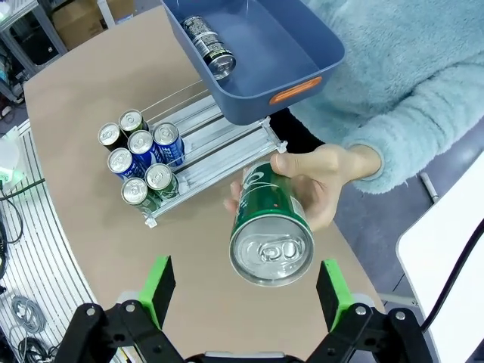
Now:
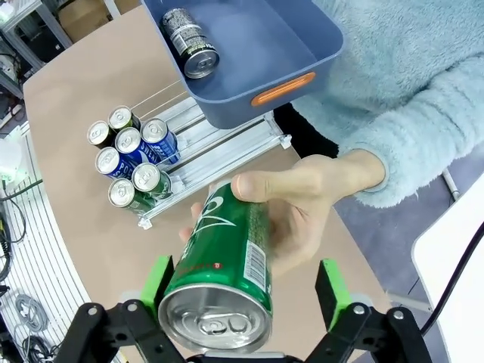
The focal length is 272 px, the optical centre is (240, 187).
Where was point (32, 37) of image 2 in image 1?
[24, 38]
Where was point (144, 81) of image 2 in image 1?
[147, 87]
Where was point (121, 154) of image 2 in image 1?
[133, 155]
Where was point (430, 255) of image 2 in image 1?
[414, 251]
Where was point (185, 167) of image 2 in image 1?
[189, 169]
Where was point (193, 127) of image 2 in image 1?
[195, 132]
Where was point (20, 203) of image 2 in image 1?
[17, 204]
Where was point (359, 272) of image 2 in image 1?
[349, 266]
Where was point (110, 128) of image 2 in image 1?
[121, 130]
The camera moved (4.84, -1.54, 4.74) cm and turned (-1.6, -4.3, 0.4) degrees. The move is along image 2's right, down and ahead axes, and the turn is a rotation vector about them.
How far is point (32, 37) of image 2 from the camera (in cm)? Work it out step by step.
Same point in image 1: (24, 38)
Lens distortion: too large to triangulate
Depth ≈ 147.0 cm
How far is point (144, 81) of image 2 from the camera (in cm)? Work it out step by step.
Same point in image 1: (147, 87)
Lens distortion: too large to triangulate
Depth ≈ 65.4 cm
